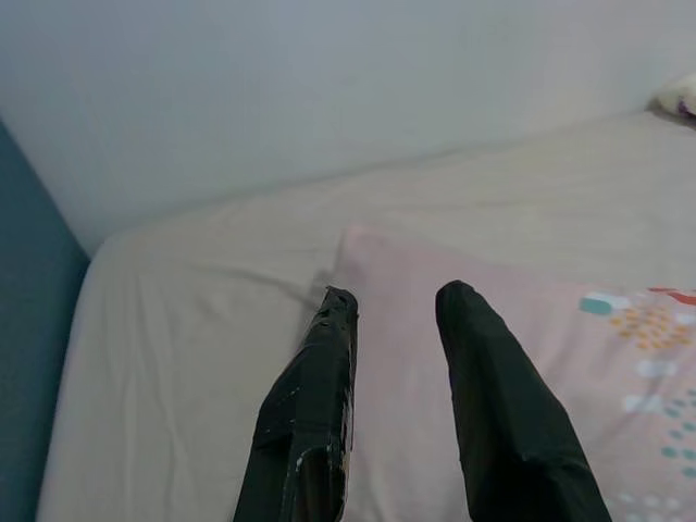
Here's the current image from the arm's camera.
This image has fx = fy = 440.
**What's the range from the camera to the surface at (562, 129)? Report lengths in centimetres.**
97.4 centimetres.

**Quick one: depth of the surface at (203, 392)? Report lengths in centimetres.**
52.2 centimetres.

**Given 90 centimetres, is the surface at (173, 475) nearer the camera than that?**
Yes.

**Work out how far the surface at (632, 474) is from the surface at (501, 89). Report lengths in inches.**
30.6 inches.

